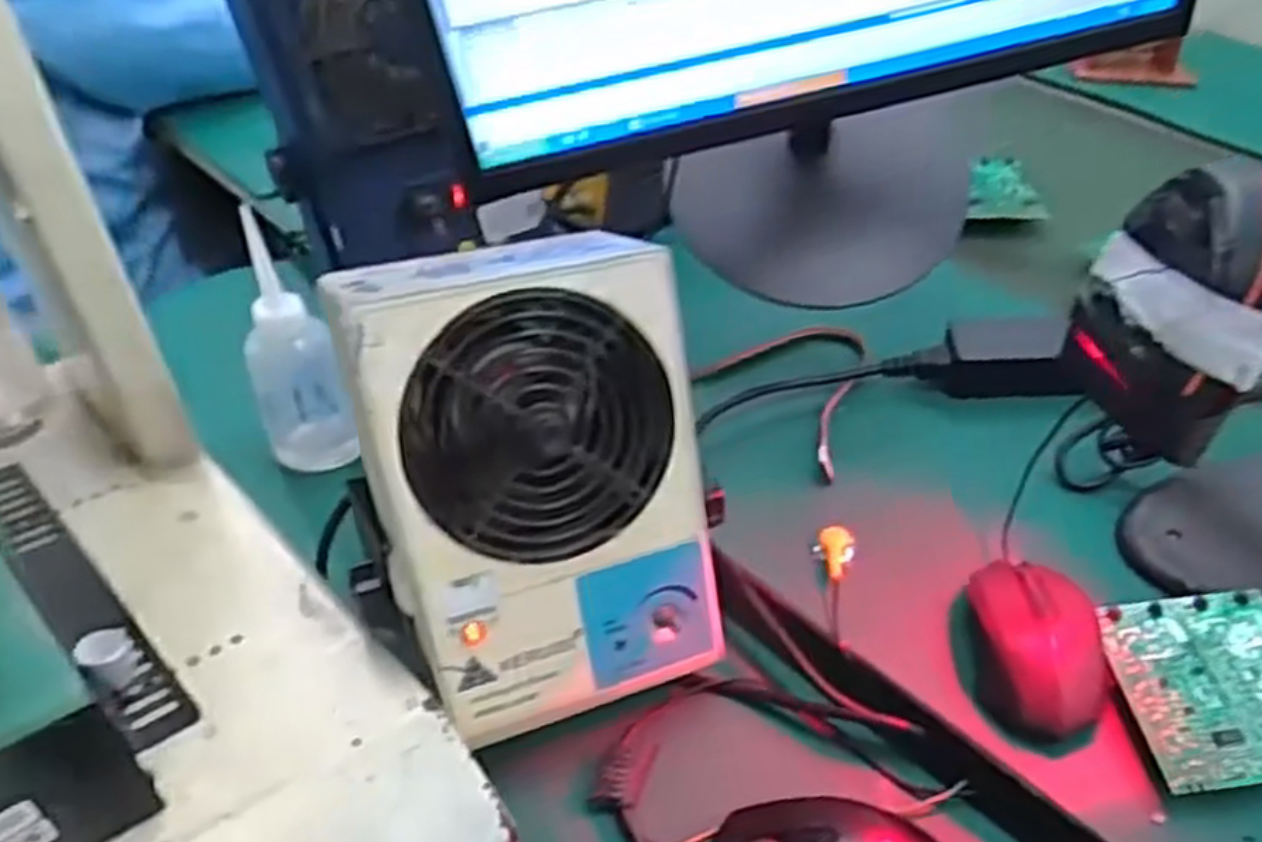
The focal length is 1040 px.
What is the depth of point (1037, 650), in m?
0.517
